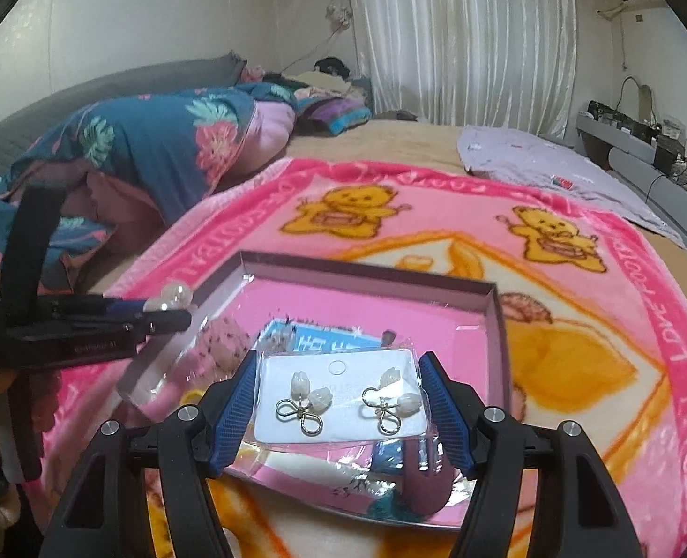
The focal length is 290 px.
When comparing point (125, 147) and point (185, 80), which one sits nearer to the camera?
point (125, 147)

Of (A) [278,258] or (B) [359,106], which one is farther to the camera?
(B) [359,106]

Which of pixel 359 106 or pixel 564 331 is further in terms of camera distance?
pixel 359 106

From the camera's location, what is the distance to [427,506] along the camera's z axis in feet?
0.41

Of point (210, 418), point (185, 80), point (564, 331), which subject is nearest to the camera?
point (210, 418)

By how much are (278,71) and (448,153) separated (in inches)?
88.41

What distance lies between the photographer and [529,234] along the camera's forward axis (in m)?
0.41

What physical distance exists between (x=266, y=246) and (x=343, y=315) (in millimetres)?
190

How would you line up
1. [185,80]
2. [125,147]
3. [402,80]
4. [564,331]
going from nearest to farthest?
1. [564,331]
2. [125,147]
3. [185,80]
4. [402,80]

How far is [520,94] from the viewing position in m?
1.79

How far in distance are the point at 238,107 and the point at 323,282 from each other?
1.682 ft

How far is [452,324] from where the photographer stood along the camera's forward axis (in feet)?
0.89

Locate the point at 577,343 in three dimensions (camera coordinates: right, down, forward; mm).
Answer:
(252, 68, 227)

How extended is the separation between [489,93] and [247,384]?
2.78 m

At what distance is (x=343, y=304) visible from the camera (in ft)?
1.01

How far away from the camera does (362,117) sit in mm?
1326

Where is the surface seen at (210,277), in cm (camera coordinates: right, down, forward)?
(-15.1, -0.2, 30.3)

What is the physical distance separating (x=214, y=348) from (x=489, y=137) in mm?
1349

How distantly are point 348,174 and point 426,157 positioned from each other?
13.15 inches

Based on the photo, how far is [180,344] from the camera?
0.26 metres

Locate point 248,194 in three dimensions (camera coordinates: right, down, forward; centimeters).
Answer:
(-19.7, -17.6, 55.9)

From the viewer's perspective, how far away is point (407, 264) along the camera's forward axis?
0.36 m

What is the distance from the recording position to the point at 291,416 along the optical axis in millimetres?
94
